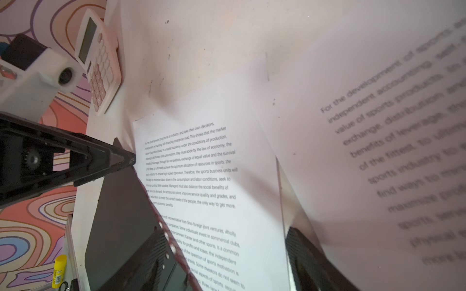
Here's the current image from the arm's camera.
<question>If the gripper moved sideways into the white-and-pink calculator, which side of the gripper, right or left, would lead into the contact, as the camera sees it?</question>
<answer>left</answer>
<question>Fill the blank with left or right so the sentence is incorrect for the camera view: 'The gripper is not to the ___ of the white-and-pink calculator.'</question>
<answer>right</answer>
